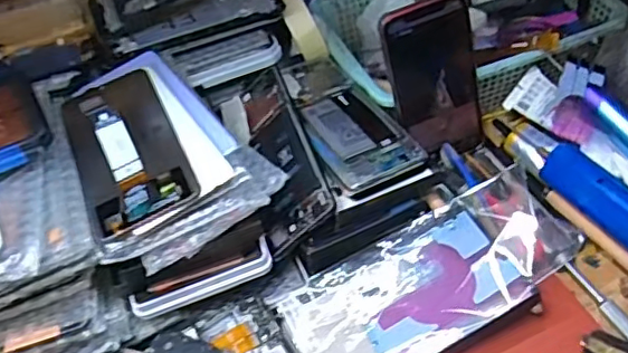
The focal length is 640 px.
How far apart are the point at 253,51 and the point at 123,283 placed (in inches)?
9.02

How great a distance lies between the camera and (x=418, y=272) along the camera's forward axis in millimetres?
454

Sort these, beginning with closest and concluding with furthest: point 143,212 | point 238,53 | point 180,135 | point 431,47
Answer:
point 143,212, point 180,135, point 431,47, point 238,53

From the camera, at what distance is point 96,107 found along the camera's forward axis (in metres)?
0.451

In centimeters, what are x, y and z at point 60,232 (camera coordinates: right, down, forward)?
(-15.3, 3.4, 40.2)

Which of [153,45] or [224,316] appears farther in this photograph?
[153,45]

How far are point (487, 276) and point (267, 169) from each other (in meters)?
0.172

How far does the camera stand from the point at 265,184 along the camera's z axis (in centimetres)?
44.7

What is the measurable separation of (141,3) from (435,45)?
0.234 meters

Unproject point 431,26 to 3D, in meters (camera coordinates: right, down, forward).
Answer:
(0.092, -0.117, 0.492)

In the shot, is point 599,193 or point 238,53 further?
point 238,53

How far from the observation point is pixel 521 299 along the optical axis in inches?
16.47

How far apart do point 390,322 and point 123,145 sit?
0.219m

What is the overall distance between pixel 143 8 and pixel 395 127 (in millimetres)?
219

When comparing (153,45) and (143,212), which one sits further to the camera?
(153,45)

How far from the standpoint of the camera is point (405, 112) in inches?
20.39

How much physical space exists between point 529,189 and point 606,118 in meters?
0.083

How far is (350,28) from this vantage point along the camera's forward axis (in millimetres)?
658

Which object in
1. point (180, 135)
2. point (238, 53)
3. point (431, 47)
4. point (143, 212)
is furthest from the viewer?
point (238, 53)

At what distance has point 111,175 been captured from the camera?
429mm

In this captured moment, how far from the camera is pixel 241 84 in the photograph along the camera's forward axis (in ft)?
1.863

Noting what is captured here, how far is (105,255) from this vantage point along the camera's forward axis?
405 millimetres

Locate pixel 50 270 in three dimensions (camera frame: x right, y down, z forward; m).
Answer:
(-0.153, 0.055, 0.387)
